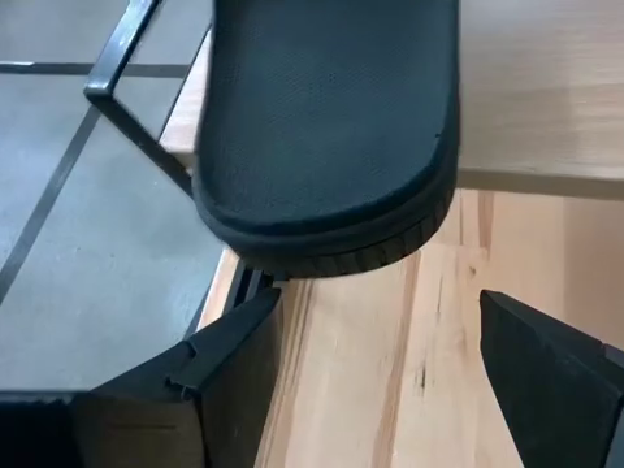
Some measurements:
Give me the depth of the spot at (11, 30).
About 2.25 m
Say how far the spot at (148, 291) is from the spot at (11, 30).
About 1.79 m
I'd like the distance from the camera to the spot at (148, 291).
About 1.38 m
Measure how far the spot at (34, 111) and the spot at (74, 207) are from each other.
About 0.62 m
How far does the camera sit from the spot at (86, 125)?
About 1.79 m
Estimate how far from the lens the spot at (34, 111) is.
About 1.92 m
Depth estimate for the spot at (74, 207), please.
About 1.61 m
